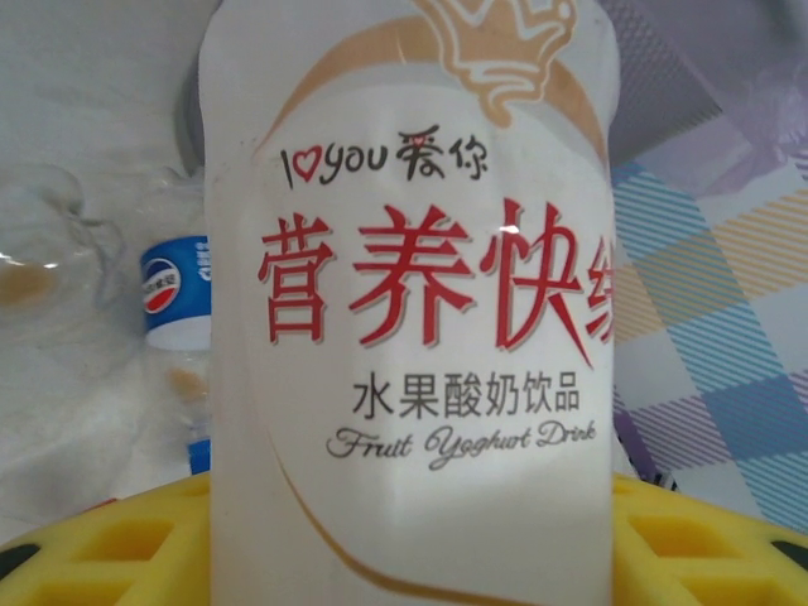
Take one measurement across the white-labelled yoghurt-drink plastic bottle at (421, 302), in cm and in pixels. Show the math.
Actual size ≈ 4.9 cm
Endpoints: (213, 302), (611, 302)
Size in pixels = 611 - 213 = 398 px
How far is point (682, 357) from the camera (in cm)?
57.8
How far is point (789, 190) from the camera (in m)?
0.479
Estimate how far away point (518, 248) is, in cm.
5.2
